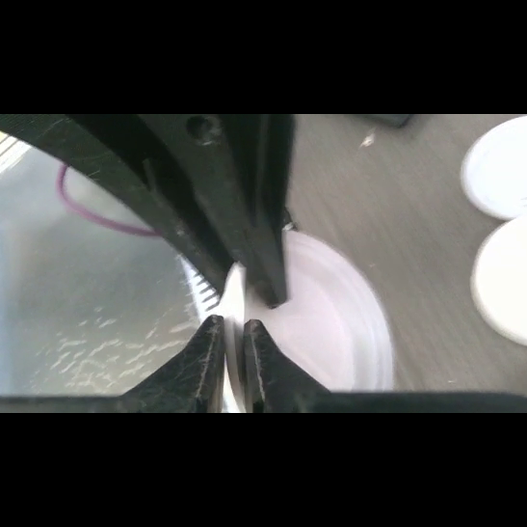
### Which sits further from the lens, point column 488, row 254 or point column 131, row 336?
point column 131, row 336

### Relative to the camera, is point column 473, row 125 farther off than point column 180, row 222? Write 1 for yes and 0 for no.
1

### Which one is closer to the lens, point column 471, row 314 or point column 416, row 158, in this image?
point column 471, row 314

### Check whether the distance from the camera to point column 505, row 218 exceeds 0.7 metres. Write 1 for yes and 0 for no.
0

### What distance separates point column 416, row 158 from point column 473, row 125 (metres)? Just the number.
0.053

